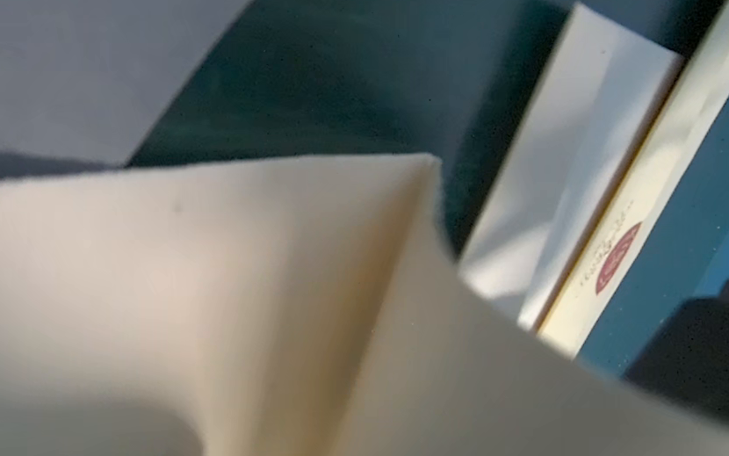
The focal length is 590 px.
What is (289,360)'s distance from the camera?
0.099 m

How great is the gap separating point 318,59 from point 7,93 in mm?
40

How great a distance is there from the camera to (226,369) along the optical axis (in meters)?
0.086

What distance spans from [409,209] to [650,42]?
9.8 cm

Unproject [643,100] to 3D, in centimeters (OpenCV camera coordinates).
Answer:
(7.2, -3.4, 18.9)

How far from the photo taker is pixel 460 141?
11.5 cm

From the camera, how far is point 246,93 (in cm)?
6.6

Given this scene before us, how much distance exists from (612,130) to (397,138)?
10.3 centimetres

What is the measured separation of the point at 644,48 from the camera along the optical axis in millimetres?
169

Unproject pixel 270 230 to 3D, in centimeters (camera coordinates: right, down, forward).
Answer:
(-1.3, 0.1, 7.9)

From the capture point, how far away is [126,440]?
0.247ft

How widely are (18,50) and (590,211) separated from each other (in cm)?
18.7

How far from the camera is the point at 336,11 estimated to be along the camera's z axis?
0.072m

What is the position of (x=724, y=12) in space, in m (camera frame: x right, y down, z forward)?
(0.093, -0.056, 0.191)

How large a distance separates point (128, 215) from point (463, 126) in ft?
0.230

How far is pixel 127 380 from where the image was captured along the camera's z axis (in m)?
0.070

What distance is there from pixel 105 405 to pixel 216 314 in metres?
0.018

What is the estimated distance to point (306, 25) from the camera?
0.068 m
